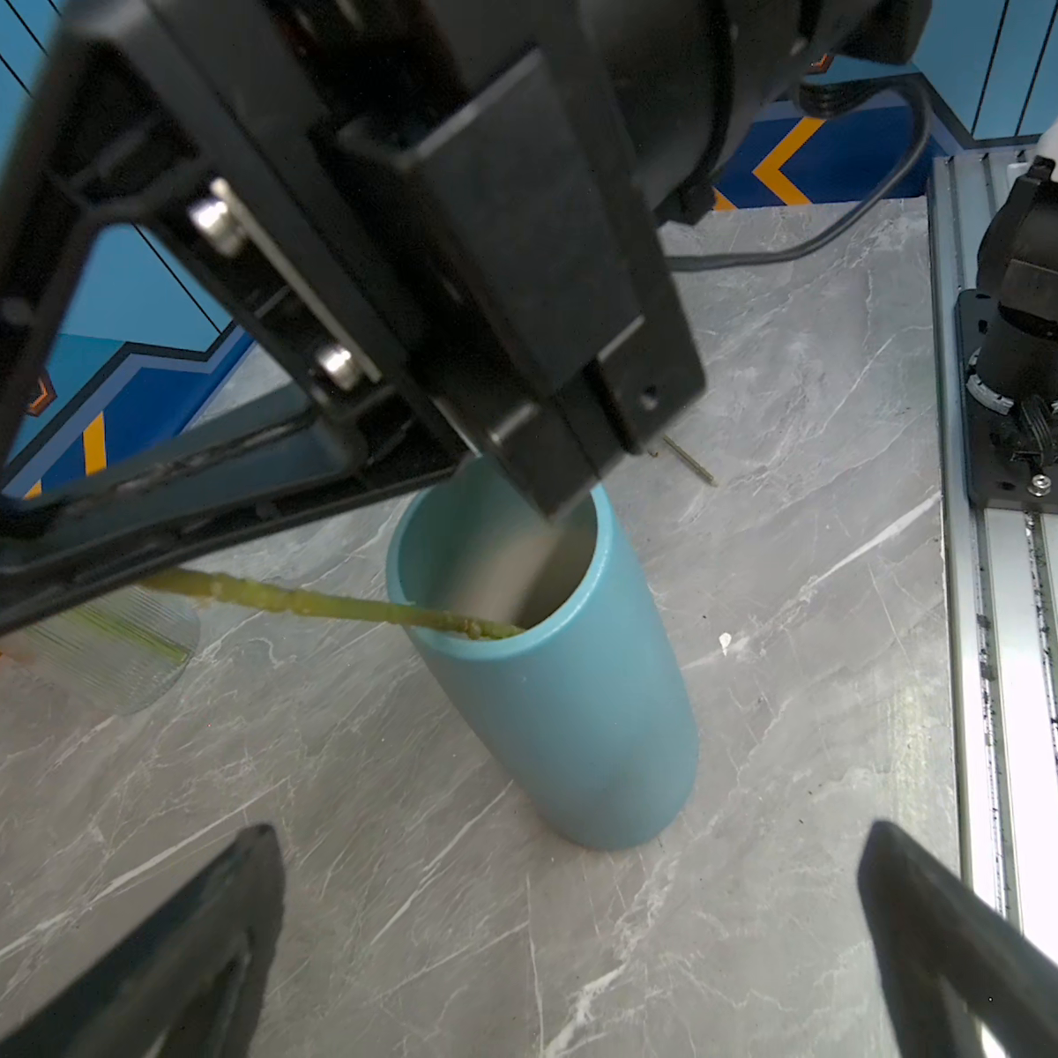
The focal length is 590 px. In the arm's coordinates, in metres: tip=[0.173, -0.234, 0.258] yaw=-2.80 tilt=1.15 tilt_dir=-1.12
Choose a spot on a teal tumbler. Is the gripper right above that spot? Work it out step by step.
Teal tumbler: at (568, 696)
Spot straight below the gripper: (689, 968)
Offset right in the picture ~ -0.018 m
Offset up in the picture ~ 0.057 m
Picture right, in the arm's axes = (cos(yaw), sin(yaw)) = (cos(-2.80), sin(-2.80)) = (-0.942, -0.335)
Picture up, in the arm's axes = (-sin(yaw), cos(yaw)) = (0.335, -0.942)
Move = offset right * picture right + offset up * picture up = -0.018 * (-0.942, -0.335) + 0.057 * (0.335, -0.942) = (0.036, -0.048) m
Target = tip + move = (0.173, -0.234) + (0.036, -0.048) = (0.209, -0.282) m
Distance to move = sqrt(0.036**2 + (-0.048)**2) = 0.060 m
Lined up (within 0.02 m)? 0.060 >= 0.02, so no
